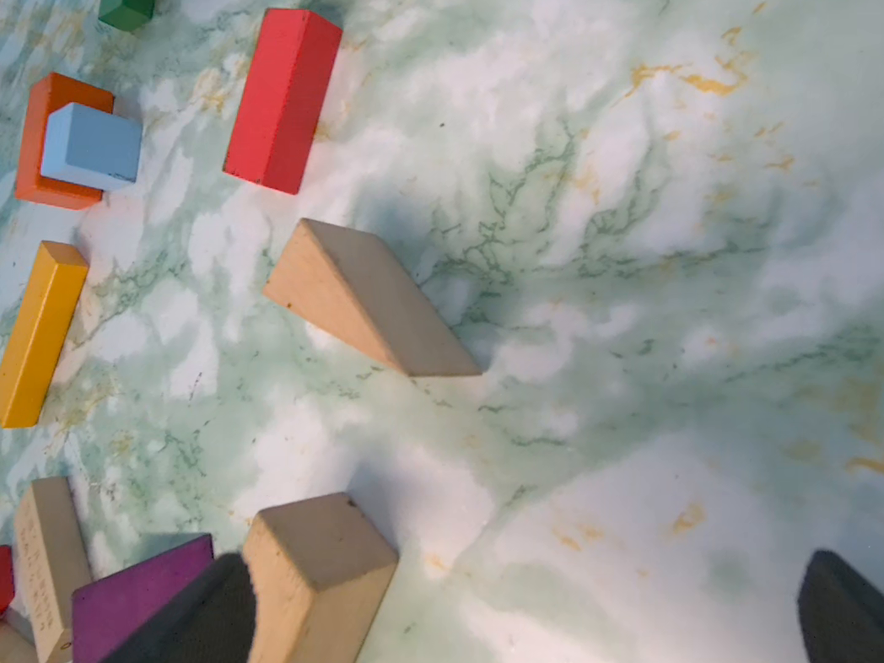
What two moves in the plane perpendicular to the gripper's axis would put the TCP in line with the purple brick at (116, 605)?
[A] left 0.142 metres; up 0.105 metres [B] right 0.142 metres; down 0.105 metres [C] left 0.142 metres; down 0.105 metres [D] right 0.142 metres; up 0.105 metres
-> [C] left 0.142 metres; down 0.105 metres
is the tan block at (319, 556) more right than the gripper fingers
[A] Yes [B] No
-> [B] No
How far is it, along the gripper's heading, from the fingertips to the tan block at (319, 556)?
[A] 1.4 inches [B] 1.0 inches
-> [A] 1.4 inches
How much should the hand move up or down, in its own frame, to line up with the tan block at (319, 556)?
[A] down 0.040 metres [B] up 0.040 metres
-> [A] down 0.040 metres
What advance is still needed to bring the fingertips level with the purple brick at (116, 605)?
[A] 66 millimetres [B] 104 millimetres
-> [A] 66 millimetres
